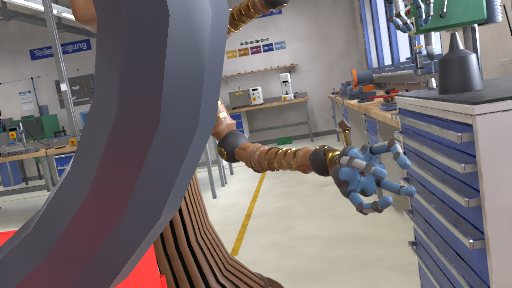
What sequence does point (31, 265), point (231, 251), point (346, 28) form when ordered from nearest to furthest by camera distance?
point (31, 265) < point (231, 251) < point (346, 28)

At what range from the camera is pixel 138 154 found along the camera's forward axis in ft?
0.62

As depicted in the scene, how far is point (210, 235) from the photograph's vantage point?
1795 millimetres

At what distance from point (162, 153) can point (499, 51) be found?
124.58 inches

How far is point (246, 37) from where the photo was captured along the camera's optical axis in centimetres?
876.3

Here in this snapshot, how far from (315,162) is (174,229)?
2.376ft

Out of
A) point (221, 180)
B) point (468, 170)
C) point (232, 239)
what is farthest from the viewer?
point (221, 180)

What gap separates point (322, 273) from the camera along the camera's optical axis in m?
2.58

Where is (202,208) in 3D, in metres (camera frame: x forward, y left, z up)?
(1.801, 0.223, -0.269)

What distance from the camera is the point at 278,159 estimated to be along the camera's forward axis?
4.074ft

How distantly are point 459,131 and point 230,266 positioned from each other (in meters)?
1.10

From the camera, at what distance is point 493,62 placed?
2939 mm

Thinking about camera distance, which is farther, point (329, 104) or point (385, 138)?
point (329, 104)

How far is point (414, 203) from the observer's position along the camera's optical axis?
1.63 meters

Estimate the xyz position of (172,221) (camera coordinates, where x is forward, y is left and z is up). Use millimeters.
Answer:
(1599, 309, -287)

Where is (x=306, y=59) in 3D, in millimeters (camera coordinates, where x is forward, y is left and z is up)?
(8712, -1018, 1704)

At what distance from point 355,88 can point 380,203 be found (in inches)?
210.85

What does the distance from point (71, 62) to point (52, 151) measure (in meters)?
4.82

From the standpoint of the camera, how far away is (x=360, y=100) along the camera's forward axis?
13.684 ft

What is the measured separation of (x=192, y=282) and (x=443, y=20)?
1.75m

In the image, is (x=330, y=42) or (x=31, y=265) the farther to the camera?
(x=330, y=42)

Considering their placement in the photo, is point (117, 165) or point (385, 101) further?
point (385, 101)

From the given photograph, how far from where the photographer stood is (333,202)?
157.80 inches
